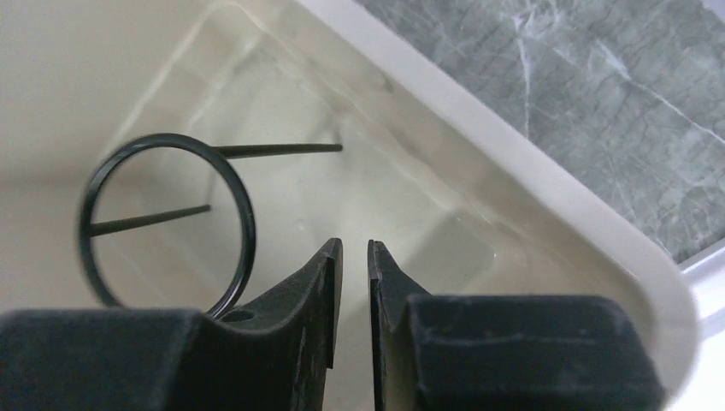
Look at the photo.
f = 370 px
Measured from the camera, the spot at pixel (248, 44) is 0.277m away.
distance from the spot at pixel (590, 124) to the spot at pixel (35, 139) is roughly 0.329m
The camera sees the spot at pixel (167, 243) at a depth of 0.290m.
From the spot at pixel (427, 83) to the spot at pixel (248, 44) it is 0.218m.
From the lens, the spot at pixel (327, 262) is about 0.120m away.
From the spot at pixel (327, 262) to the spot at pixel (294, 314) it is 0.046m.
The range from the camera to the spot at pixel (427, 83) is 0.108m.
